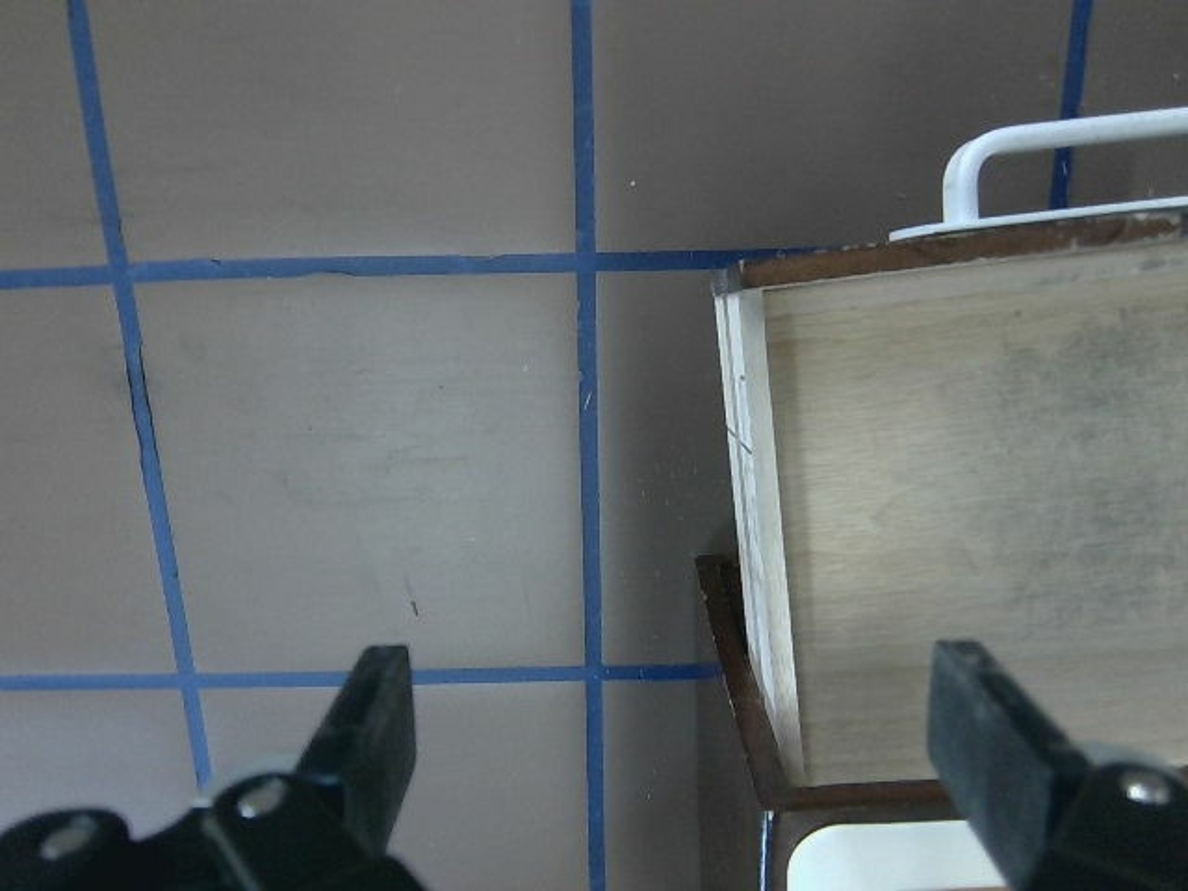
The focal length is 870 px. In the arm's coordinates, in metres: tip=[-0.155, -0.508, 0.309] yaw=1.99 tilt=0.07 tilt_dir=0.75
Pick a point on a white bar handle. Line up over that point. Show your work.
White bar handle: pixel (1136, 125)
Spot straight below the gripper: (630, 360)
Gap right in the image ≈ 0.171 m
Gap up in the image ≈ 0.102 m
Image right, in the arm's axes = (cos(yaw), sin(yaw)) = (cos(1.99), sin(1.99)) = (-0.407, 0.913)
Image up, in the arm's axes = (-sin(yaw), cos(yaw)) = (-0.913, -0.407)
Move = gap right × image right + gap up × image up = 0.171 × (-0.407, 0.913) + 0.102 × (-0.913, -0.407) = (-0.163, 0.115) m
New position = tip + move = (-0.155, -0.508) + (-0.163, 0.115) = (-0.318, -0.393) m
Distance to move = √((-0.163)² + 0.115²) = 0.199 m
Lined up before moving (within 0.02 m)? 0.199 ≥ 0.02, so no
